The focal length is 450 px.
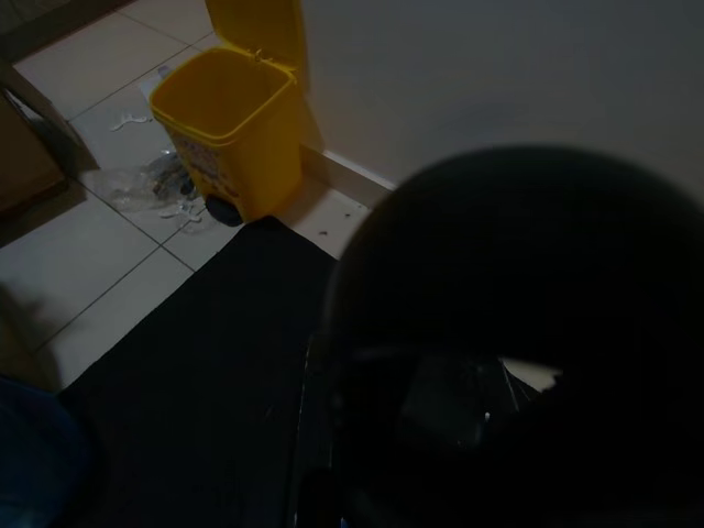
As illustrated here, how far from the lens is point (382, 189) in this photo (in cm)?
96.7

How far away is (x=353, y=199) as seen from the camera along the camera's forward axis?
1.067 metres

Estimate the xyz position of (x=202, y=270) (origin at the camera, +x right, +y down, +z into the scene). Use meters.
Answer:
(-0.337, 0.014, 0.978)

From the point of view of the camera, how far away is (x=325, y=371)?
0.420 ft

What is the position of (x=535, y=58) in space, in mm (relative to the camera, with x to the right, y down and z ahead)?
(225, -259, 564)

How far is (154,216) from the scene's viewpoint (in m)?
1.077

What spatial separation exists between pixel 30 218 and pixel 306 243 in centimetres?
70.1

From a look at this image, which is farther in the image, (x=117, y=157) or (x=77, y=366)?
(x=117, y=157)

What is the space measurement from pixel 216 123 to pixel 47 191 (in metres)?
0.491

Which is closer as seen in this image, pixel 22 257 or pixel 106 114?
pixel 22 257

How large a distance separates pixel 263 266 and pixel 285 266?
0.159 ft

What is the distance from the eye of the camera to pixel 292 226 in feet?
3.404

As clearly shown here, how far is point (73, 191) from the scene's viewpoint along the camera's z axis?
3.746 ft

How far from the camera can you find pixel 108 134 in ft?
4.131

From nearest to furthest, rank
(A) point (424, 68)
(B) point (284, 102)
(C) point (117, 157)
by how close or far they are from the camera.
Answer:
(A) point (424, 68), (B) point (284, 102), (C) point (117, 157)

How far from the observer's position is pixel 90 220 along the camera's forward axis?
1084 mm

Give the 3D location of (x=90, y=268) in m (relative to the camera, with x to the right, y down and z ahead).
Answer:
(-0.598, 0.012, 0.999)

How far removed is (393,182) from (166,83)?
19.39 inches

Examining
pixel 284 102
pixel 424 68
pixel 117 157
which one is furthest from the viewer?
pixel 117 157

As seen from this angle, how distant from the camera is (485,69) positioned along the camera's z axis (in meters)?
0.618

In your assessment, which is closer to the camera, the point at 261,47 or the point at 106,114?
the point at 261,47

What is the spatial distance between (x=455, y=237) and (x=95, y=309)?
989 millimetres
